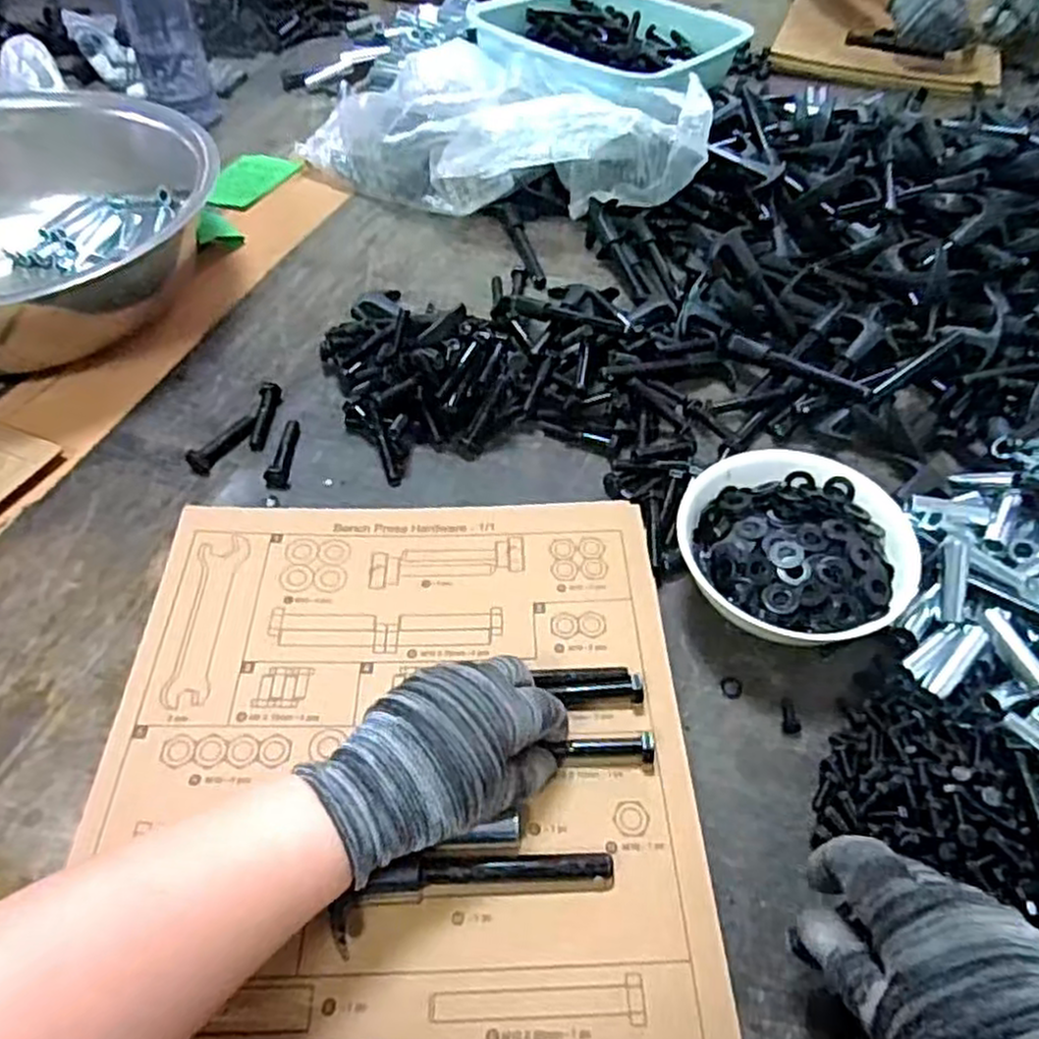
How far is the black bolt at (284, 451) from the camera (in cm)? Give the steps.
Opposite edges: (289, 419), (274, 490)
Actual size ≈ 5.3 cm
Size in the image = sqrt((289 - 274)^2 + (490 - 419)^2) = 73 px
Focal length ≈ 750 px
Distance = focal length * actual size / size in the image = 750 * 5.3 / 73 = 54.5 cm
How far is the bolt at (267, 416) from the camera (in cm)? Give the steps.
Opposite edges: (273, 382), (258, 452)
Actual size ≈ 5.4 cm
Size in the image = sqrt((273 - 258)^2 + (452 - 382)^2) = 72 px
Distance = focal length * actual size / size in the image = 750 * 5.4 / 72 = 56.3 cm
